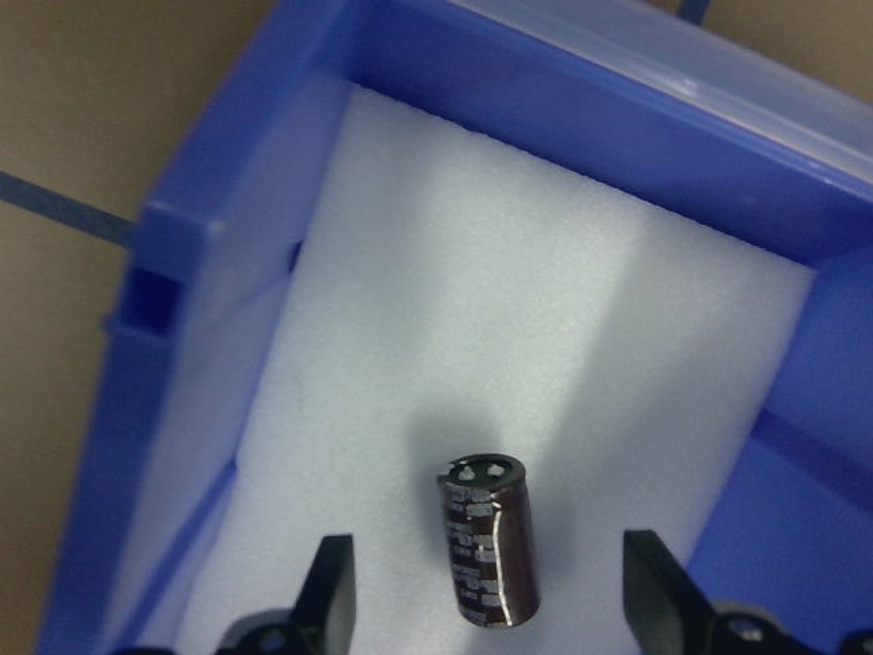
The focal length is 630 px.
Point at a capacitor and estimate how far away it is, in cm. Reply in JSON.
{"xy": [483, 487], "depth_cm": 21.7}
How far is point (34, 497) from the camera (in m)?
0.245
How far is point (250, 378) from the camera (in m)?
0.210
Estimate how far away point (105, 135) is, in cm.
22.0
